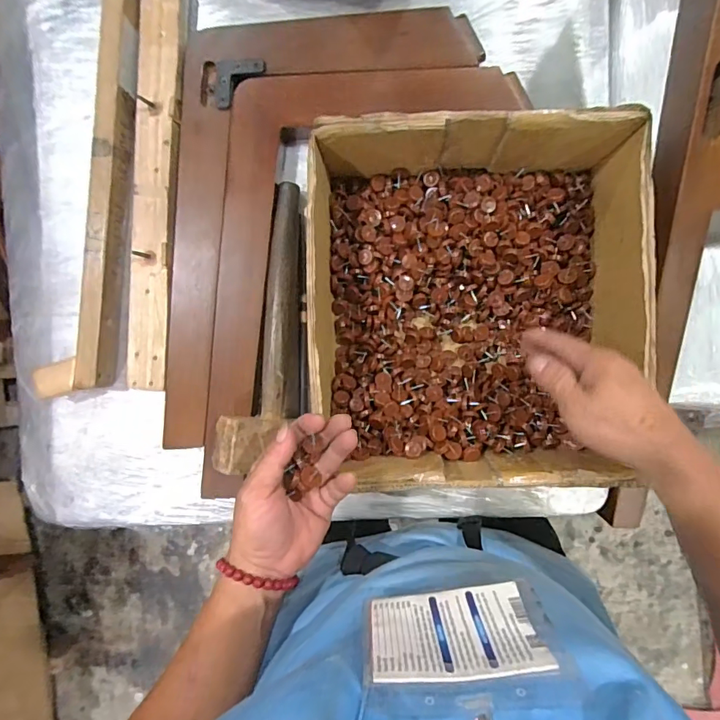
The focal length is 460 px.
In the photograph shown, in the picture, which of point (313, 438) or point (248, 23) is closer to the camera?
point (313, 438)

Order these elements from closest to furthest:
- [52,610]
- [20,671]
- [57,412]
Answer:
[57,412] < [20,671] < [52,610]

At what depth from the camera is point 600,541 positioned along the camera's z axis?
1201 millimetres

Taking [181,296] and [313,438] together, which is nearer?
[313,438]

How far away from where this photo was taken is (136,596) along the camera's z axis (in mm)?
1232

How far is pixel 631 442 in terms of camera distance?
323 mm

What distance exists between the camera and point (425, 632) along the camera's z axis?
24.8cm

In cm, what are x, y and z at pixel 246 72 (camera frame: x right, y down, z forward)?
(-11.8, -30.0, 47.7)

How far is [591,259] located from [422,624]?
1.294 feet

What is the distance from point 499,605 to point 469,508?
0.256m

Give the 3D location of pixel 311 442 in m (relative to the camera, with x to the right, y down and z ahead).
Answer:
(-0.040, 0.069, 0.379)

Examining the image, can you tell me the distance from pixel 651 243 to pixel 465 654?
34.1 cm

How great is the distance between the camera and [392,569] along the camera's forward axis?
326mm

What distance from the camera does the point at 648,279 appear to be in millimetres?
380

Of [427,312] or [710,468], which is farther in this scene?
[427,312]

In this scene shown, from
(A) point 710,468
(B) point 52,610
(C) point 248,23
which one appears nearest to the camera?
(A) point 710,468

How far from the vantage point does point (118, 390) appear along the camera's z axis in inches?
20.99

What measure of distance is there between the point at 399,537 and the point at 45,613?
50.36 inches

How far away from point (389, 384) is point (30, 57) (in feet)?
1.805

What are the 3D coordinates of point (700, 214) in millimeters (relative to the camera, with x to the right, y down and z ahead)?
(290, -124, 390)

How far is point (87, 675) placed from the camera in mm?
1216

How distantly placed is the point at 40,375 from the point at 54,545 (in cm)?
99.6

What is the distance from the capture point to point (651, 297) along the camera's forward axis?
1.245 feet
